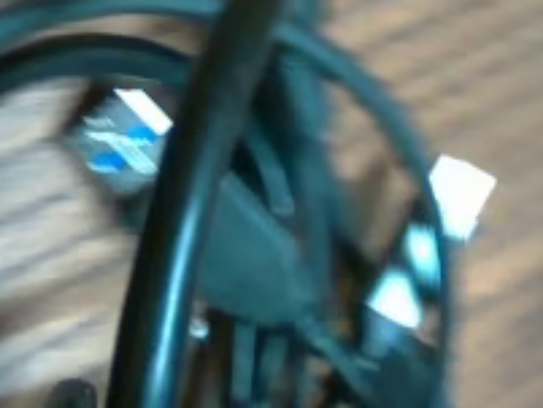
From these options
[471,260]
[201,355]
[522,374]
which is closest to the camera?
[201,355]

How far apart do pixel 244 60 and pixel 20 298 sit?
0.06 m

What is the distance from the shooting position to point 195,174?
7.5 centimetres

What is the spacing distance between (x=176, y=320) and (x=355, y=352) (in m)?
0.08

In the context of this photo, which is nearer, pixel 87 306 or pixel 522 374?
pixel 87 306

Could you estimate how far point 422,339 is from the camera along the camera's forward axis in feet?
0.53

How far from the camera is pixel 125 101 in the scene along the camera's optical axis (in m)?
0.12

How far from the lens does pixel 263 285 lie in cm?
12.5

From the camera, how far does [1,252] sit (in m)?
0.11

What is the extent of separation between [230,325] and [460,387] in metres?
0.07

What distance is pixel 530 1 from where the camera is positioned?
0.580 feet

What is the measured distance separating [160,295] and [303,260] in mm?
62

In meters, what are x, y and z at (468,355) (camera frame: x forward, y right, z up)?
(0.189, 0.039, -0.030)

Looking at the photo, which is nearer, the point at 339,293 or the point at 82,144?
the point at 82,144

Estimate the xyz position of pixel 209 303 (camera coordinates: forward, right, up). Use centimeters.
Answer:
(12.7, -0.9, -1.4)

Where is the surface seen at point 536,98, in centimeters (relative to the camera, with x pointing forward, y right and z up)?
(18.4, 5.2, 2.1)

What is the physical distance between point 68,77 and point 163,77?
14mm

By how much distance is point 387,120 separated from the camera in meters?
0.14

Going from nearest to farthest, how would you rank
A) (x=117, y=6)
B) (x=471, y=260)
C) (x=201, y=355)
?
(x=117, y=6), (x=201, y=355), (x=471, y=260)

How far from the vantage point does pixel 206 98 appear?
0.08m

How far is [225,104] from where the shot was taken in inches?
3.05

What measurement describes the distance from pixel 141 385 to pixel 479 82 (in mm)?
116
